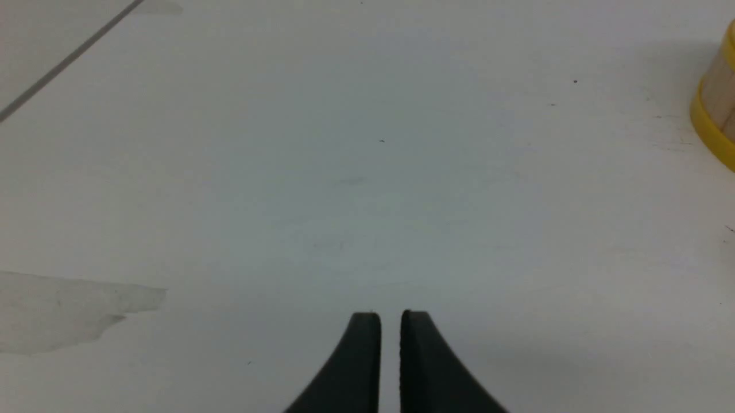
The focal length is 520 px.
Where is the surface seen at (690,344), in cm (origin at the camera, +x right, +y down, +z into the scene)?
(15.6, 6.4, 25.3)

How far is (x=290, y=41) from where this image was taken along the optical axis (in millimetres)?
481

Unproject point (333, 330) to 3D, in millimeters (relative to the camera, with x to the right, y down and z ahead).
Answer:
(-18, 58, 258)

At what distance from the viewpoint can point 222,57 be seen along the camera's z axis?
1.502 ft

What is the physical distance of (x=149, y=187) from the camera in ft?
1.09

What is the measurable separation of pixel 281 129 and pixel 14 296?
0.19 m

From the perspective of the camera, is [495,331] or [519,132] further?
[519,132]

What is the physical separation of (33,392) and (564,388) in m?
0.24

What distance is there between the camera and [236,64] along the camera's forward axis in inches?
17.63

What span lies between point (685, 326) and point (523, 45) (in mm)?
309

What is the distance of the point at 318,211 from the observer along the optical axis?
1.042ft

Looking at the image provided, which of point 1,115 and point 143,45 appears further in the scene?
point 143,45

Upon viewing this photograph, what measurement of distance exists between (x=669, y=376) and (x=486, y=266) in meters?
0.10

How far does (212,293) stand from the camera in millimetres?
273

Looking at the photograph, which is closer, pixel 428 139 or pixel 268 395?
pixel 268 395

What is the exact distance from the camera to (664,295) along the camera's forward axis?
27.4 cm

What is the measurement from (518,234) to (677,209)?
105 mm

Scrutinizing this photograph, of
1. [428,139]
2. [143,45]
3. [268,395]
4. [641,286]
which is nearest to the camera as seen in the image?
[268,395]

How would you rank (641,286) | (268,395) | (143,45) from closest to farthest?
(268,395)
(641,286)
(143,45)

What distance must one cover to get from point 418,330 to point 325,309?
16.8 centimetres

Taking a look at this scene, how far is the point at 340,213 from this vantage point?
31.6cm

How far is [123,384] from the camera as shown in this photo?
0.23 meters

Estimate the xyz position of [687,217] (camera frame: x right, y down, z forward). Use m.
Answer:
(0.193, 0.003, 0.317)
